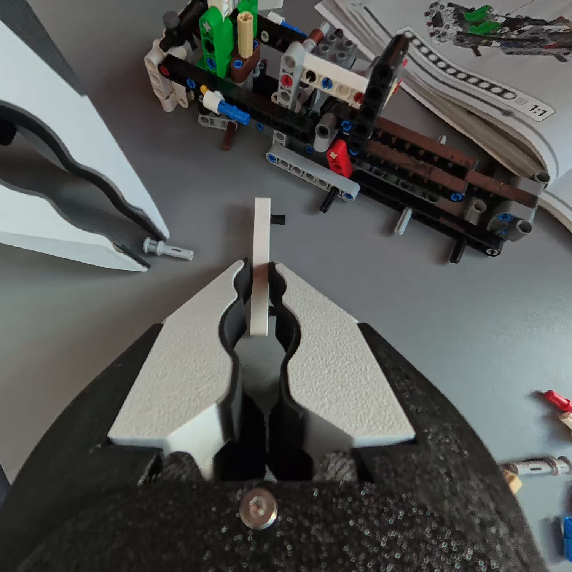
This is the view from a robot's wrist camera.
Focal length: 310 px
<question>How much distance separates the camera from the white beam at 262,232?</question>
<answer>152 millimetres</answer>
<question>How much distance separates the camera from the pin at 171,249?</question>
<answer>151 millimetres</answer>
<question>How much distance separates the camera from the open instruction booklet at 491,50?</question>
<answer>211 millimetres</answer>
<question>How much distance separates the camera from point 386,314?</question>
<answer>158 millimetres</answer>
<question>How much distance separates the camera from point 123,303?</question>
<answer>145 millimetres</answer>
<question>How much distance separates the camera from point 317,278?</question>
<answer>161 millimetres</answer>
